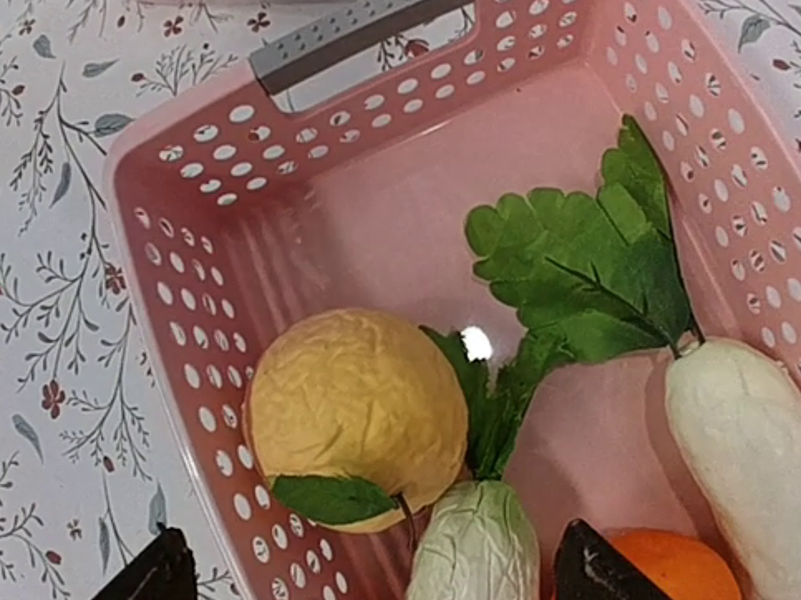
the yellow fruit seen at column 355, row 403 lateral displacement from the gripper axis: left 0.4 cm
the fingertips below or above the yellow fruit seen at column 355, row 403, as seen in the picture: below
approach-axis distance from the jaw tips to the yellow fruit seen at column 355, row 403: 6.2 cm
